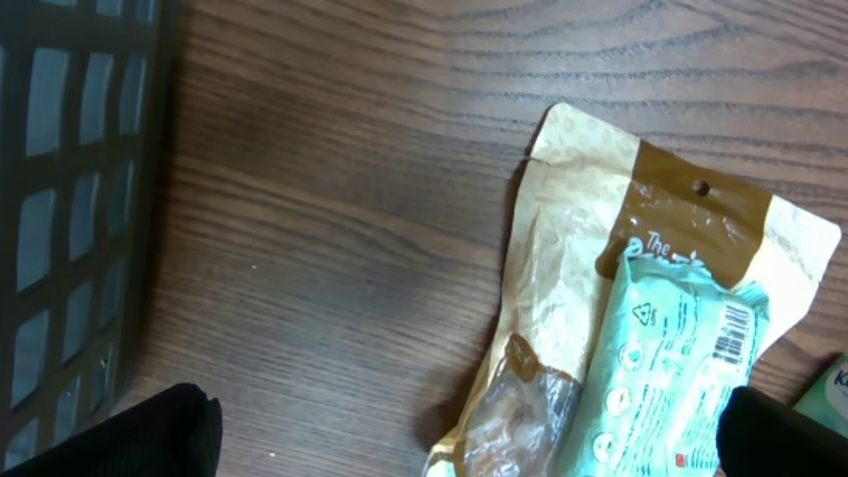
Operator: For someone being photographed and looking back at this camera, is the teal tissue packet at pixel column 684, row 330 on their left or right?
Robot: Left.
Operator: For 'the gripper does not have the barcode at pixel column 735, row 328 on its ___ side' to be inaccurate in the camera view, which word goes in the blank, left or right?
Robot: Right.
